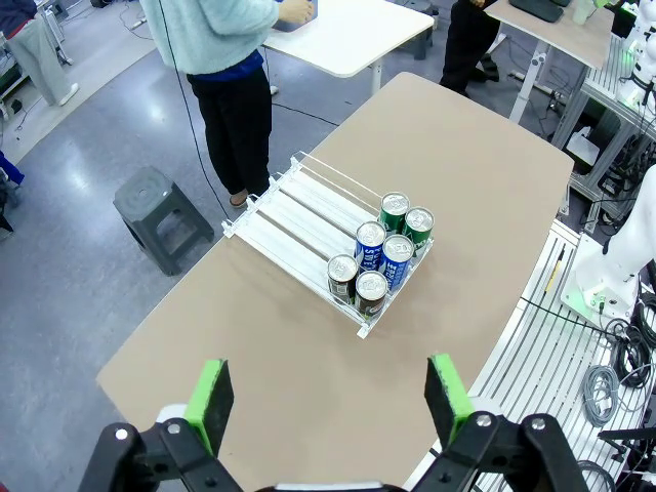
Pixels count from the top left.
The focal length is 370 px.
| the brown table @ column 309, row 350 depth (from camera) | 26.4 in. |
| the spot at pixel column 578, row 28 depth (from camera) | 51.8 in. |
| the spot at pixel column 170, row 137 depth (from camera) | 88.0 in. |
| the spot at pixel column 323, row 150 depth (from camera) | 35.3 in. |
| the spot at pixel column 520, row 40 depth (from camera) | 109.3 in. |
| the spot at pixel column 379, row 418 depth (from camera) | 23.8 in. |
